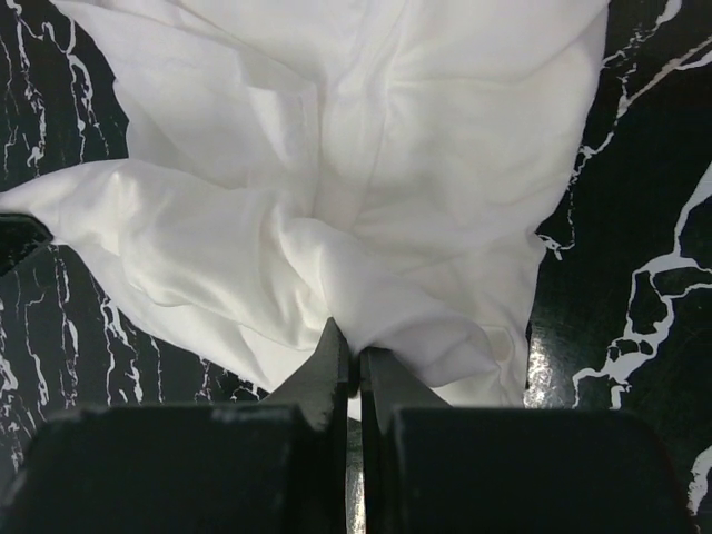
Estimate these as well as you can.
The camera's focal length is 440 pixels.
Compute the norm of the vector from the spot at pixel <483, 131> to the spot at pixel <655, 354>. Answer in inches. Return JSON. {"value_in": 4.5}
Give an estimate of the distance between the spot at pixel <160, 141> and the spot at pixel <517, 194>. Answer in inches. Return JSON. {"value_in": 6.7}
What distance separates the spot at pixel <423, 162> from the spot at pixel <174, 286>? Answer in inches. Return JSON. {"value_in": 4.2}
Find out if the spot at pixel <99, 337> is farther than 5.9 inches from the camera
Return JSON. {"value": true}
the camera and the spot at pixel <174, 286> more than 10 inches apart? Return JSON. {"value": false}
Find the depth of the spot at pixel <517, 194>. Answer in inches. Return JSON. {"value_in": 6.6}
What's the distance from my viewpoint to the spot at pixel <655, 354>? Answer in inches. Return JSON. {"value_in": 6.9}
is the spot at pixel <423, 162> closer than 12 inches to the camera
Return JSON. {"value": true}
